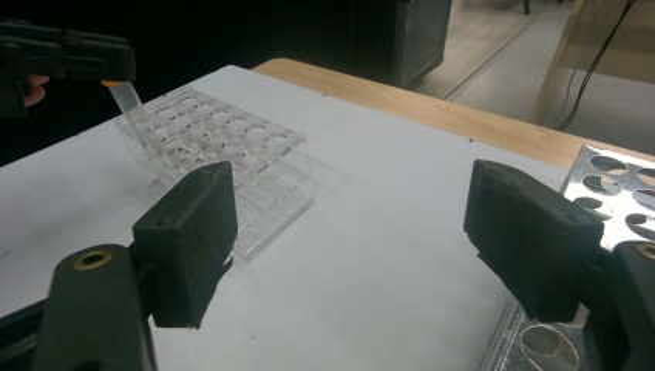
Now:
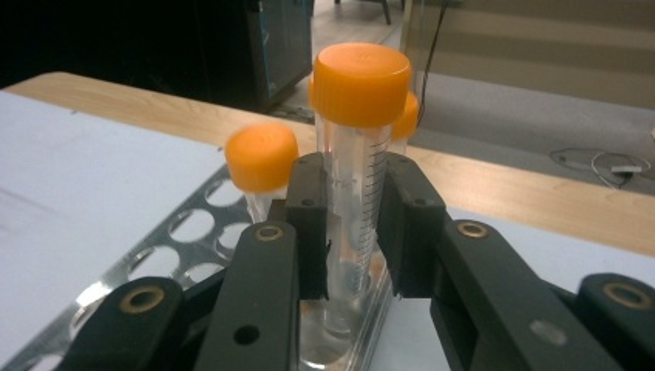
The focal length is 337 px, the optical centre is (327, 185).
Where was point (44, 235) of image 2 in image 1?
[355, 196]
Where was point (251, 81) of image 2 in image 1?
[388, 69]
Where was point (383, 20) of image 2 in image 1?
[521, 10]
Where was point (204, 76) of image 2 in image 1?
[347, 62]
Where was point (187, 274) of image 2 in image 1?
hidden
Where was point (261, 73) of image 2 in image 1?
[398, 62]
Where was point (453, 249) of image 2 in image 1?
on the gripper
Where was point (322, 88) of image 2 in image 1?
moved
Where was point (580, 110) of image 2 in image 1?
out of view
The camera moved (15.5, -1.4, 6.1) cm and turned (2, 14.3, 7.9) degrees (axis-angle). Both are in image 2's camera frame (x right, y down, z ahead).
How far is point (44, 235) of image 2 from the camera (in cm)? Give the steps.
Same point in image 1: (355, 196)
Lens distortion: small
With the camera's turn undone = (355, 196) rotated by (-2, -14.3, -7.9) degrees = (273, 210)
Disparity in x = 273 - 44 = 229 px
Pixels from centre = 273 - 327 = -54 px
Depth = (focal length × move right - pixels from centre × move ahead) / disparity = (337 × 15.5 - (-54) × 6.1) / 229 = (5223.5 - (-329.4)) / 229 = 5552.9 / 229 = 24.2 cm
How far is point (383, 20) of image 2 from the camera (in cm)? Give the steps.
Same point in image 1: (521, 10)
Lens distortion: small
With the camera's turn undone = (521, 10) rotated by (-2, -14.3, -7.9) degrees = (398, 23)
Disparity in x = 398 - 383 = 15 px
Pixels from centre = 398 - 327 = 71 px
Depth = (focal length × move right - pixels from centre × move ahead) / disparity = (337 × 15.5 - 71 × 6.1) / 15 = (5223.5 - 433.1) / 15 = 4790.4 / 15 = 319.4 cm
